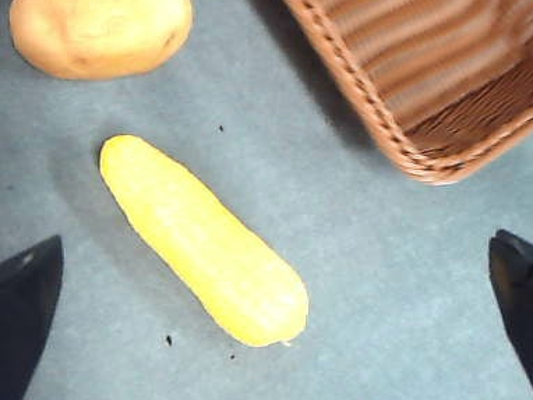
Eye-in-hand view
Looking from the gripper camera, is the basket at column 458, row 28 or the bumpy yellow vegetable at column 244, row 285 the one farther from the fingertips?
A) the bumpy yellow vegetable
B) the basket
B)
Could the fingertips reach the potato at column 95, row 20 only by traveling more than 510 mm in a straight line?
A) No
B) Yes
A)
